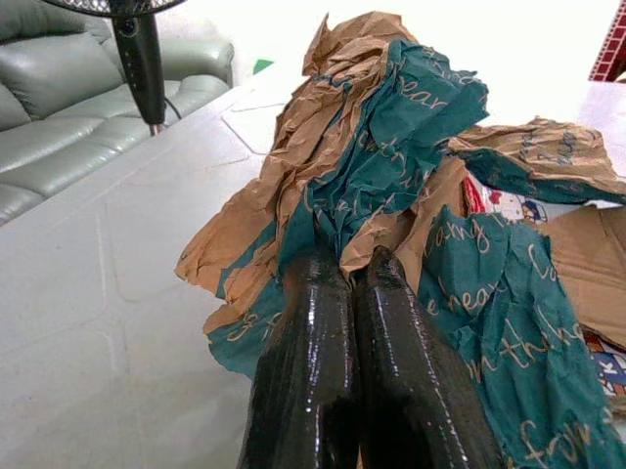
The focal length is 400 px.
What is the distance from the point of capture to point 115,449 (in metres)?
0.114

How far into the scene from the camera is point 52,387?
0.130 meters

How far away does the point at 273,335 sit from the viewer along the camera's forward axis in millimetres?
69

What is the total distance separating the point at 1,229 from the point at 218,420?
0.172m

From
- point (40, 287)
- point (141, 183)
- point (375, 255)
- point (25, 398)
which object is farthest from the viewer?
point (141, 183)

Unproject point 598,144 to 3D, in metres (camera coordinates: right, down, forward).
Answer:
(0.161, -0.053, 0.224)

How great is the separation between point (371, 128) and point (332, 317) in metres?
0.061

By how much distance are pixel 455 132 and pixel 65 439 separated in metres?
0.147

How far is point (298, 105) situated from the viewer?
12.1 cm

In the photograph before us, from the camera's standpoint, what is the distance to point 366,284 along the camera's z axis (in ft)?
0.265

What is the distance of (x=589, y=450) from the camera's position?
8.1cm

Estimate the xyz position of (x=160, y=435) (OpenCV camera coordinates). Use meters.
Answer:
(-0.046, 0.059, 0.117)

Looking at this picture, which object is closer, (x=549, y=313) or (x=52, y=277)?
(x=549, y=313)

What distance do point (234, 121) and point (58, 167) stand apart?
77.3cm

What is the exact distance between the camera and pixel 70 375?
5.26 inches

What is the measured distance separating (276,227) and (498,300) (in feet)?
0.212

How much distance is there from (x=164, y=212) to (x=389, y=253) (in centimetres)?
16.2

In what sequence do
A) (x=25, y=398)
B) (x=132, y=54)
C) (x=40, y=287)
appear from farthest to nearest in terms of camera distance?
(x=132, y=54)
(x=40, y=287)
(x=25, y=398)

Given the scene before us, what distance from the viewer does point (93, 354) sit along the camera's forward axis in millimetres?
141

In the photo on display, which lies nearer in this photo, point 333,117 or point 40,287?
point 333,117

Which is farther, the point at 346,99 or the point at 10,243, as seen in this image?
the point at 10,243

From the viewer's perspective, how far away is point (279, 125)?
5.06 inches

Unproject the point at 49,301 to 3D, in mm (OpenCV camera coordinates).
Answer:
(-110, 26, 162)
